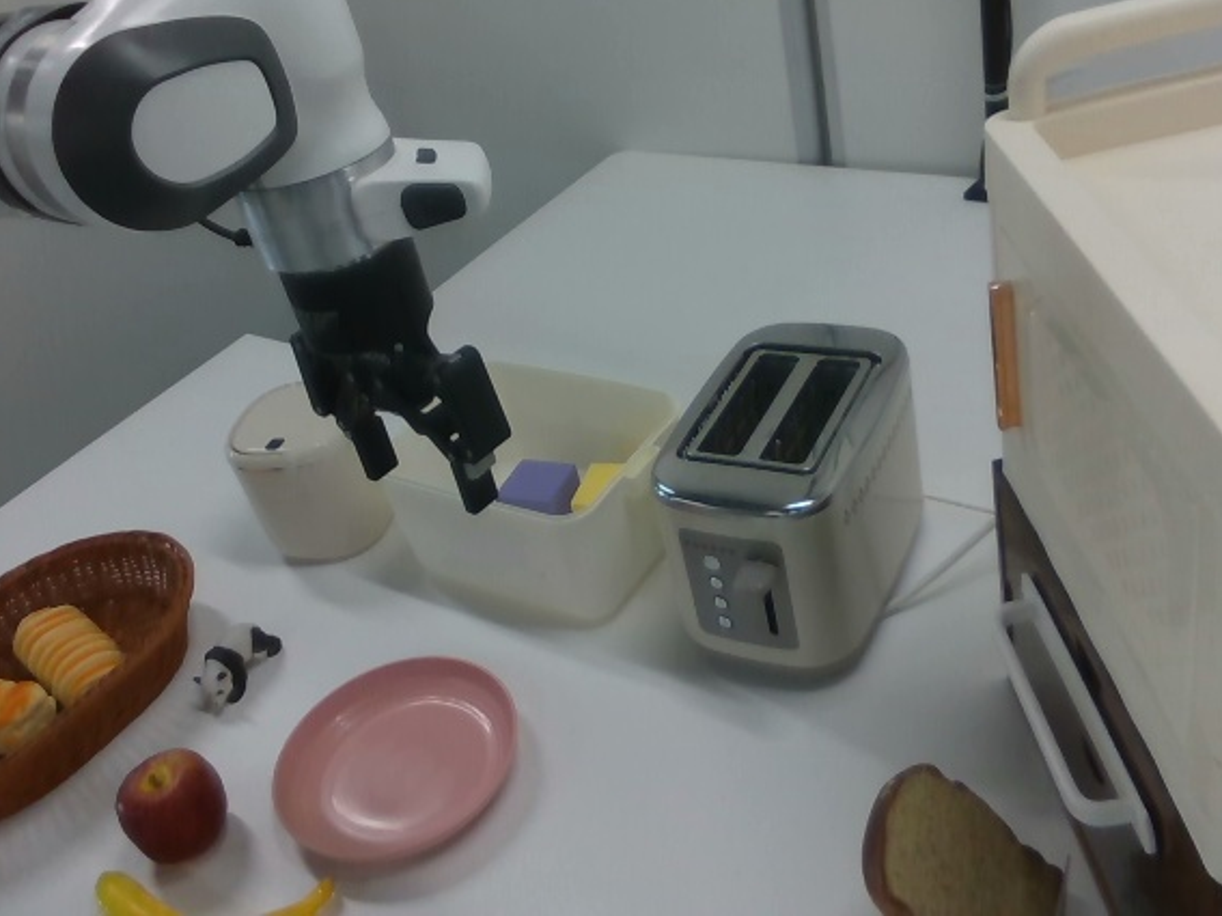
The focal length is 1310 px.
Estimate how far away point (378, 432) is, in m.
0.81
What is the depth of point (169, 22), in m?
0.58
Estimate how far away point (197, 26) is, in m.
0.58
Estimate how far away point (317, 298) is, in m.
0.69
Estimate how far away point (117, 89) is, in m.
0.55
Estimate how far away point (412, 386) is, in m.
0.72
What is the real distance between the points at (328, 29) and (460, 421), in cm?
21.2
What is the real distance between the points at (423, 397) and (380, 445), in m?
0.10
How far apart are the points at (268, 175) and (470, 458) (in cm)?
18.4
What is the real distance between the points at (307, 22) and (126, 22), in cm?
8.5
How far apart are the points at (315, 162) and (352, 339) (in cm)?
10.0
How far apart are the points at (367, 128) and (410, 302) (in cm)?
9.7
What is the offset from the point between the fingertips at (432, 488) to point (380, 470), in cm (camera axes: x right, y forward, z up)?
-3.5, 2.5, 0.9
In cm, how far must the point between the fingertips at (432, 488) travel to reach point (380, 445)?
4.8
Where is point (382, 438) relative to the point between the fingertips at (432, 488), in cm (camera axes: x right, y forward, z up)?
-3.3, 2.2, 2.9
